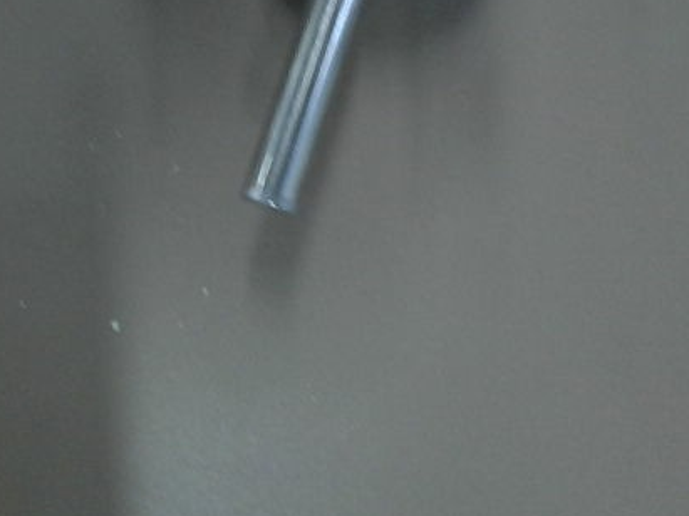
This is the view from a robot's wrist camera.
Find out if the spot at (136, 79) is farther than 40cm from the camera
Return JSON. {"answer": false}
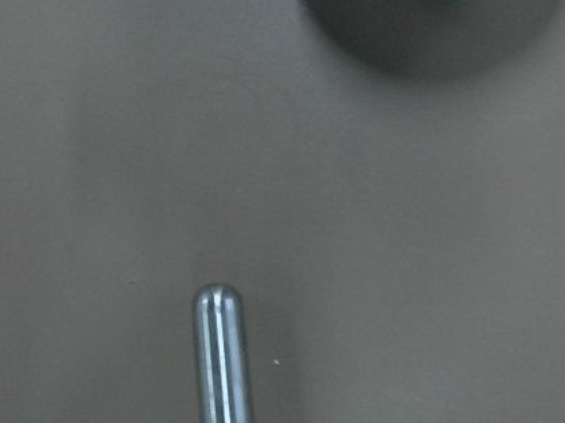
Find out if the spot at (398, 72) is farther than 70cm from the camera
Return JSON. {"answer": false}
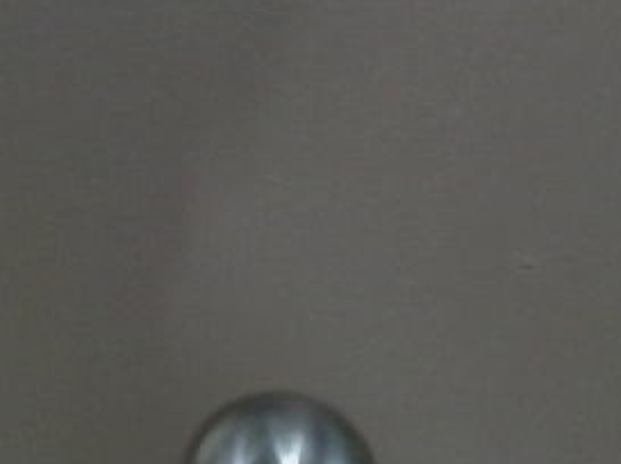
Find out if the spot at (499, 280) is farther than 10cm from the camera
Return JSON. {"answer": true}
